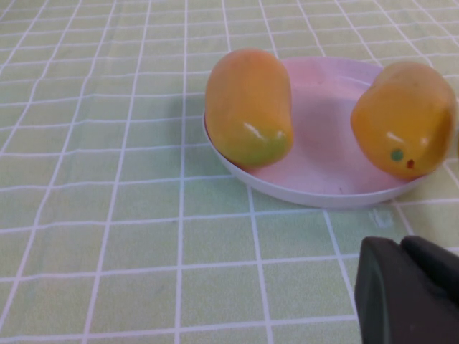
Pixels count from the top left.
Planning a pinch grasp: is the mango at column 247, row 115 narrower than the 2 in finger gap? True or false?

false

